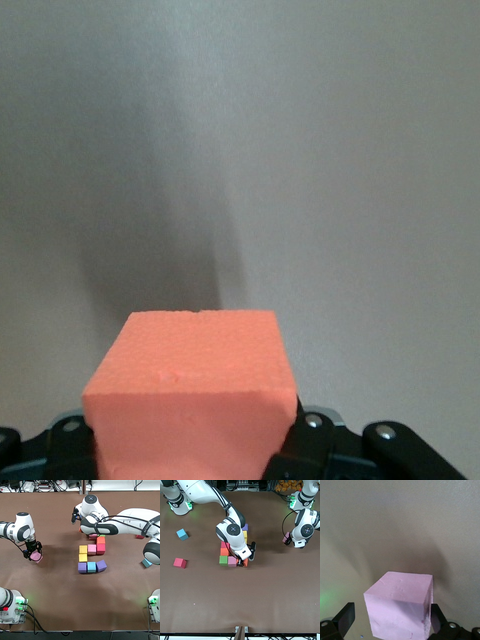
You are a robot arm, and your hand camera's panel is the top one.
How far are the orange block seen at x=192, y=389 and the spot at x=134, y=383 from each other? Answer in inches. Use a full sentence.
The distance separating the orange block seen at x=192, y=389 and the spot at x=134, y=383 is roughly 0.7 inches.

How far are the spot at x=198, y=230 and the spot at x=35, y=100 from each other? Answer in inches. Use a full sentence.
The distance separating the spot at x=198, y=230 and the spot at x=35, y=100 is roughly 4.9 inches.

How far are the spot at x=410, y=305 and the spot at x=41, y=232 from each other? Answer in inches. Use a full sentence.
The distance separating the spot at x=410, y=305 and the spot at x=41, y=232 is roughly 9.1 inches.

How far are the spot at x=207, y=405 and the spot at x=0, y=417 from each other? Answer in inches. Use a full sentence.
The distance separating the spot at x=207, y=405 and the spot at x=0, y=417 is roughly 6.8 inches.

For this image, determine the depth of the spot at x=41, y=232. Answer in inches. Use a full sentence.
Along the camera's viewing axis, the spot at x=41, y=232 is 8.8 inches out.

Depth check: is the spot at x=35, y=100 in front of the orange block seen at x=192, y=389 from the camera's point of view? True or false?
false

